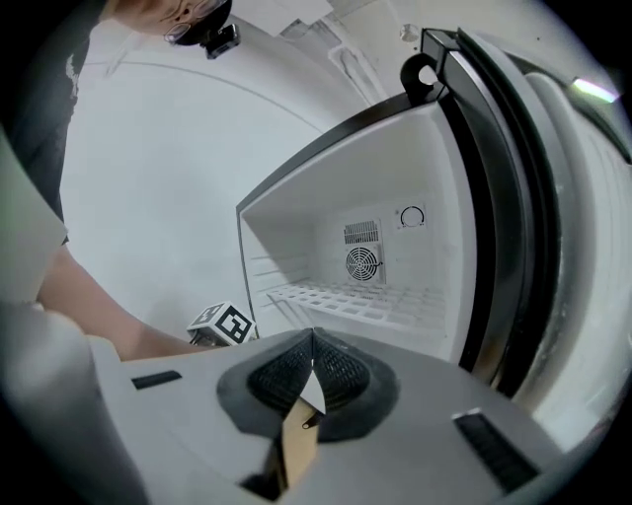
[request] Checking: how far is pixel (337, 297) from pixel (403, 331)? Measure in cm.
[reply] 14.3
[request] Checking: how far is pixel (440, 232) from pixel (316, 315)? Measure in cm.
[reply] 40.1
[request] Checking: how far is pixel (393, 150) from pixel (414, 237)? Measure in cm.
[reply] 18.8
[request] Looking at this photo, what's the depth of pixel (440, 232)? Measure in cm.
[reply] 21.8
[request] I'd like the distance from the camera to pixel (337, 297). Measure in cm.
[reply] 26.8
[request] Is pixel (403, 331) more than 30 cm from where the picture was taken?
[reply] no
